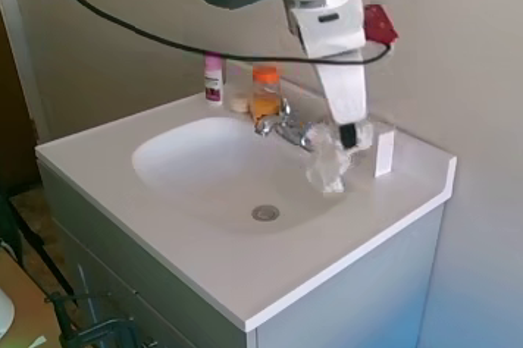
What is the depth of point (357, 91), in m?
0.618
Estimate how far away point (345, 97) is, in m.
0.620
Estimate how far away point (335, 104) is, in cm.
62.4
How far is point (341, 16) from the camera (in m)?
0.600
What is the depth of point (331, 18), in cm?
59.9
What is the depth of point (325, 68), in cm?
60.3
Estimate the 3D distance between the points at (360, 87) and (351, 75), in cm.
1.6
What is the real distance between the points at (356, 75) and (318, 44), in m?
0.052
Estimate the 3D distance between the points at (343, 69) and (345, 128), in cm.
15.0
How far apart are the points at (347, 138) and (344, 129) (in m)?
0.017
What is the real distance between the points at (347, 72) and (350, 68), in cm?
0.5
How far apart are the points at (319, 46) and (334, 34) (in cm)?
1.9
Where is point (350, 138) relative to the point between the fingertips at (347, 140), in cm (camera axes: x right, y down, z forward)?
0.3, 0.0, -1.2
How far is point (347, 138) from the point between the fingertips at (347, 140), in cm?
1.2
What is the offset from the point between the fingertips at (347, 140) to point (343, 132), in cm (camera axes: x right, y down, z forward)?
-0.7, -0.7, -2.2
